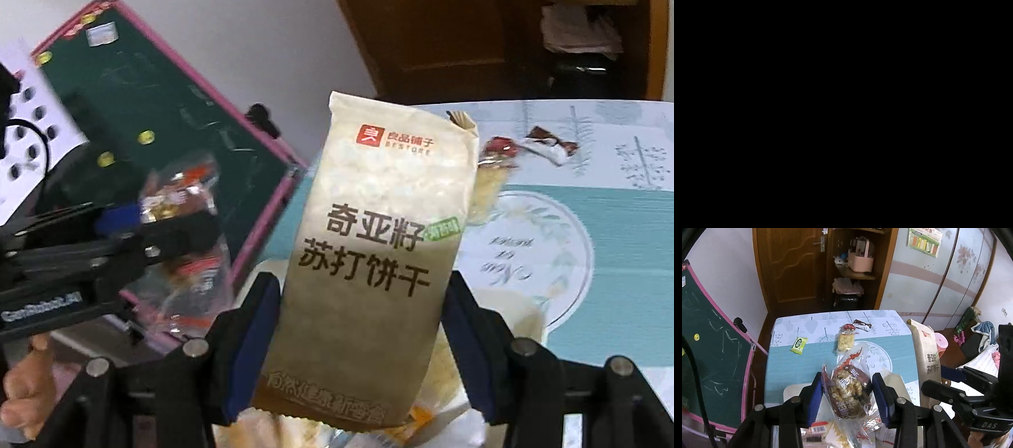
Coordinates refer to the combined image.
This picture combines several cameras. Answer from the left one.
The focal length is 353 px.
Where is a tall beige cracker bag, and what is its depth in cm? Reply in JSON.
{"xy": [380, 240], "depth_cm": 11.4}
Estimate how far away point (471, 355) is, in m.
0.083
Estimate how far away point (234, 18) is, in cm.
104.2
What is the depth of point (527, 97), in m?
1.555
